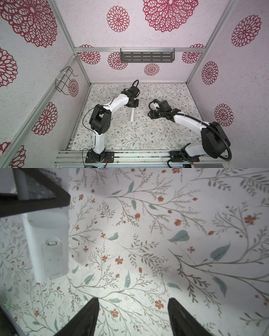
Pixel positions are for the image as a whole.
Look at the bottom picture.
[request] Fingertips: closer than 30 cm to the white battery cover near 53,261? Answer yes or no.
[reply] yes
